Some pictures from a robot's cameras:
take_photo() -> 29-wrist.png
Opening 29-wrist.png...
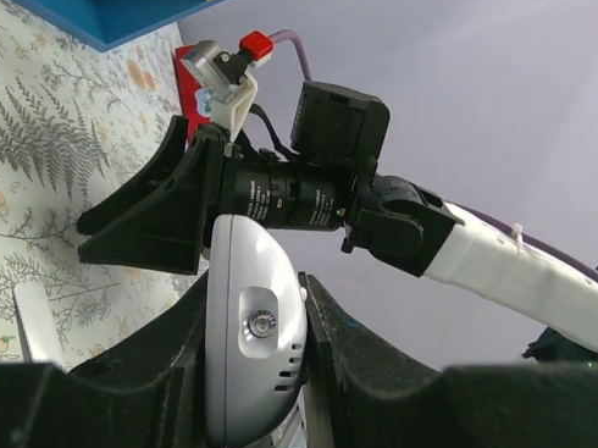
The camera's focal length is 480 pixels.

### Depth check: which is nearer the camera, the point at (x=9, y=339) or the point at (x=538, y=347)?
the point at (x=9, y=339)

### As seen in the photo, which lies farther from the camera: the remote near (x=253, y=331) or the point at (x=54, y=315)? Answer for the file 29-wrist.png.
the point at (x=54, y=315)

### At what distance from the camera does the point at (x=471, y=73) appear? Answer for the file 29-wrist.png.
80 cm

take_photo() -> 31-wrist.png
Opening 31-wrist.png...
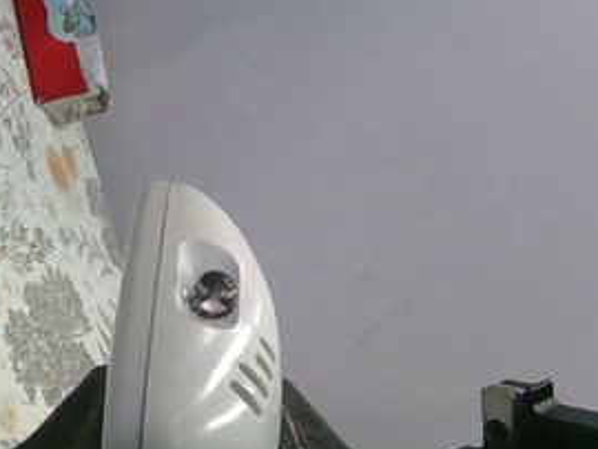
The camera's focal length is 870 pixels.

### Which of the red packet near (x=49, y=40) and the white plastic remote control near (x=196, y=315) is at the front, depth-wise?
the white plastic remote control

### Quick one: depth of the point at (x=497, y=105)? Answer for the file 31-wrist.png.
80 cm

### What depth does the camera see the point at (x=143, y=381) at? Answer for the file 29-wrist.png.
7 cm

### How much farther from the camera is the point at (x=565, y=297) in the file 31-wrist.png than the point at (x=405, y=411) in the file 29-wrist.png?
74 cm

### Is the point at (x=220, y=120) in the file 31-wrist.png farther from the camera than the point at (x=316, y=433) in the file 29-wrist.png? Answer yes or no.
yes

